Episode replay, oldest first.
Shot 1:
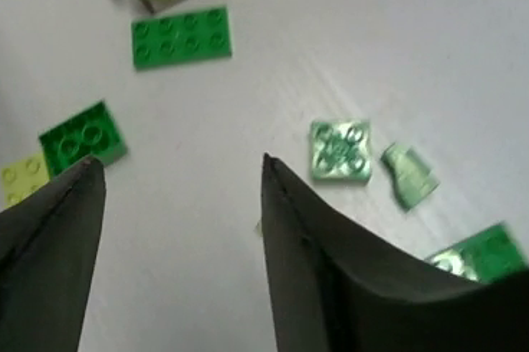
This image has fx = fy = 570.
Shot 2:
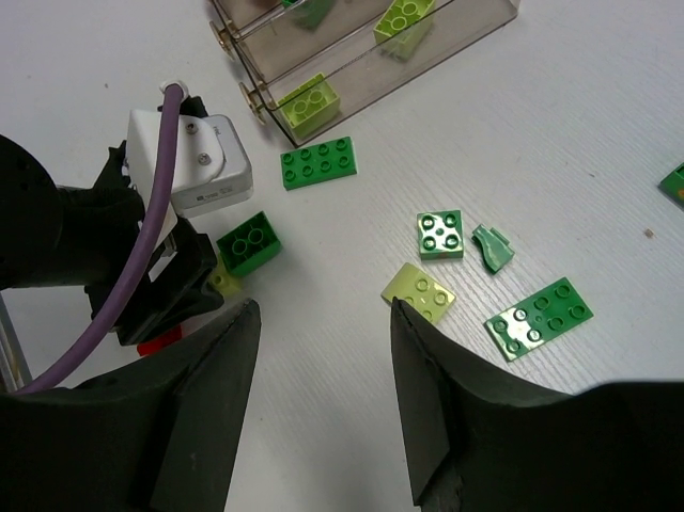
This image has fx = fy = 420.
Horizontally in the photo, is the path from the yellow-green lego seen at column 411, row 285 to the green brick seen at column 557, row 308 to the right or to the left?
Right
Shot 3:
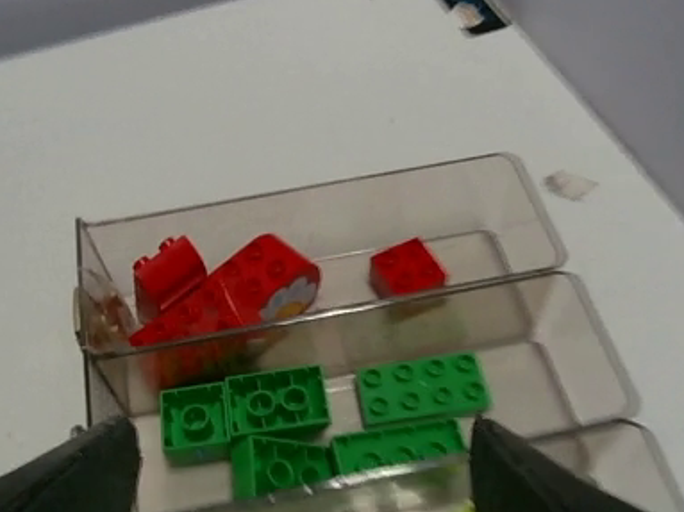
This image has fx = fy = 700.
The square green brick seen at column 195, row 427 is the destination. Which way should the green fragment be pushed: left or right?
Left
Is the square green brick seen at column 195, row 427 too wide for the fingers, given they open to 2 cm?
Yes
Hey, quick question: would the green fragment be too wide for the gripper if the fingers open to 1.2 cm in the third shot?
Yes
